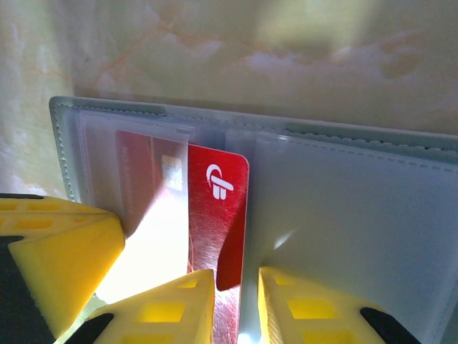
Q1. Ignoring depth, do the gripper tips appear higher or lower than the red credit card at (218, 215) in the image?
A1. lower

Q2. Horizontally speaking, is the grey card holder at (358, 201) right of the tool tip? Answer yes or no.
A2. yes

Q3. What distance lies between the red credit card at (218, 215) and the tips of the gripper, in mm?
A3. roughly 23 mm

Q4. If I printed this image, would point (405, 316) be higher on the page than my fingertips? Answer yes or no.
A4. no

